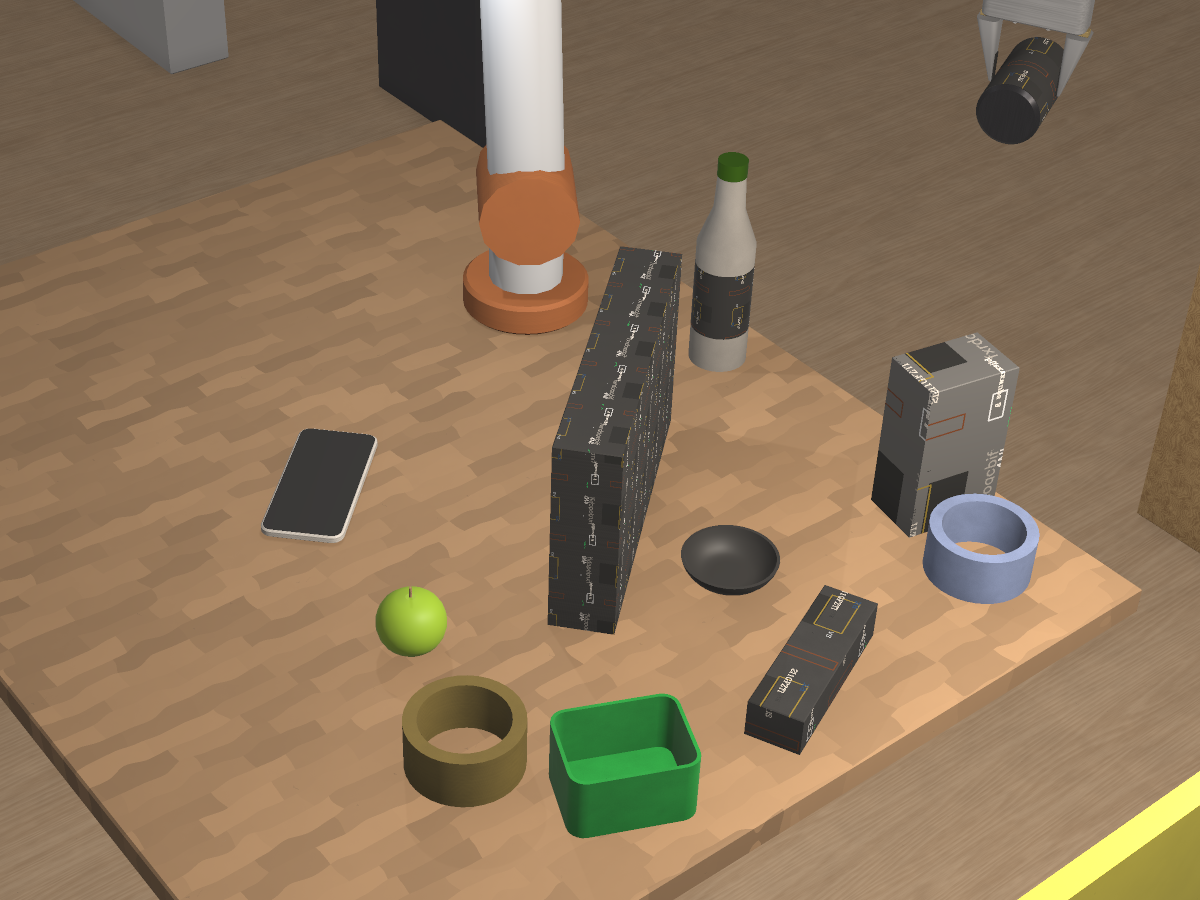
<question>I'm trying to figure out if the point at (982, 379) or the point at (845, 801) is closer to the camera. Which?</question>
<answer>The point at (982, 379) is nearer.</answer>
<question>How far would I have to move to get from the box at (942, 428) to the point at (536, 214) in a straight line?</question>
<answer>Straight line: 0.5m.</answer>
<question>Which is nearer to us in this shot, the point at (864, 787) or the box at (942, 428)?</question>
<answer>The box at (942, 428) is nearer the lens.</answer>
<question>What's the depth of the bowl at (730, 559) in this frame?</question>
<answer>Close to 1.8m.</answer>
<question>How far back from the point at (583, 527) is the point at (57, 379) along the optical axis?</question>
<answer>My estimate is 0.3m.</answer>
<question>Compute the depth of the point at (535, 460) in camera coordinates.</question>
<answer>1.9m from the camera.</answer>
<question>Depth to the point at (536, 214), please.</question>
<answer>Depth: 2.0m.</answer>
